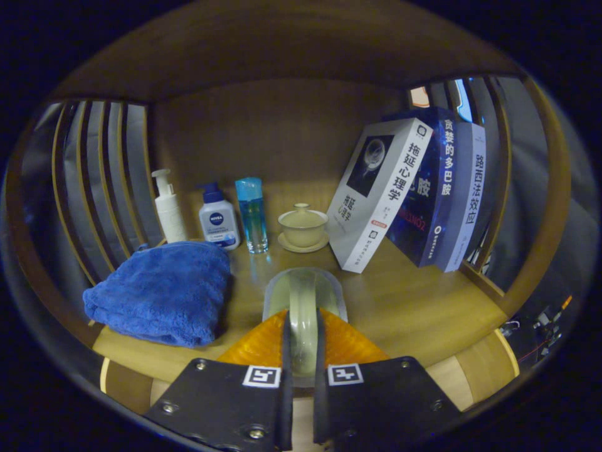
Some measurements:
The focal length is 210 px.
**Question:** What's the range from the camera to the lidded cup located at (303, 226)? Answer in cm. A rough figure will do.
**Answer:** 31 cm

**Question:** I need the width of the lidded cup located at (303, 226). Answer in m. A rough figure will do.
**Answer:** 0.07 m

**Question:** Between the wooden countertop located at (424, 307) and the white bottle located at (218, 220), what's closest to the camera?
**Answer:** the wooden countertop

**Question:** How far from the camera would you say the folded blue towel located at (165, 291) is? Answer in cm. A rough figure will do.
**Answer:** 17 cm

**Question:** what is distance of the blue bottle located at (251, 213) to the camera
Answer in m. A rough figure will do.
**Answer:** 0.31 m

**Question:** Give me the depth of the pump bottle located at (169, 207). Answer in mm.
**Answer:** 302 mm

